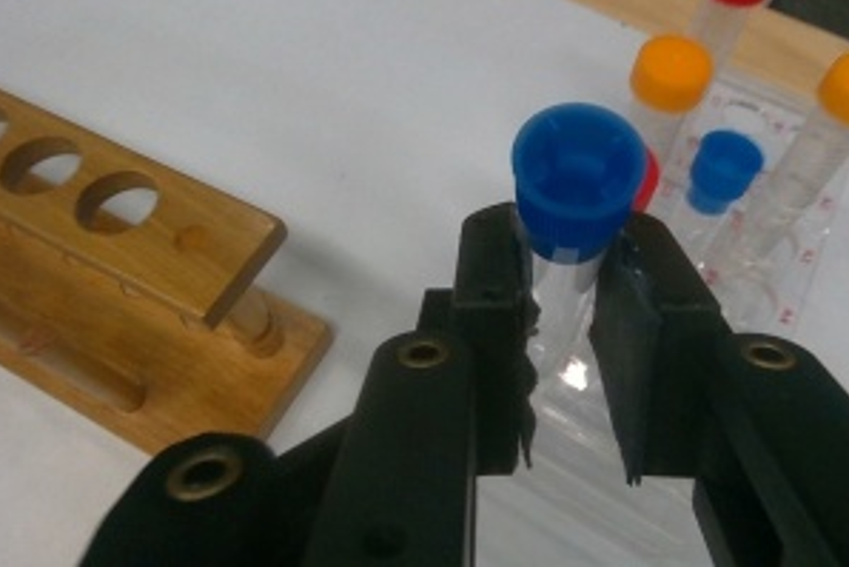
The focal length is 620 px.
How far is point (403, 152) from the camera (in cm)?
30.1
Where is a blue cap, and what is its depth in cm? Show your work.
Location: (727, 163)
Opposite edges: (695, 208), (743, 137)
Apparent size = √((743 − 695)² + (208 − 137)²) = 86 px
True size ≈ 2.2 cm
Depth = focal length × true size ÷ apparent size = 620 × 2.2 ÷ 86 = 15.9 cm
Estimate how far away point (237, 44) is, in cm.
33.7
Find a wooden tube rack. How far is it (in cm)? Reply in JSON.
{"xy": [7, 277], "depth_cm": 23.9}
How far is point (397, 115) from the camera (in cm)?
31.3
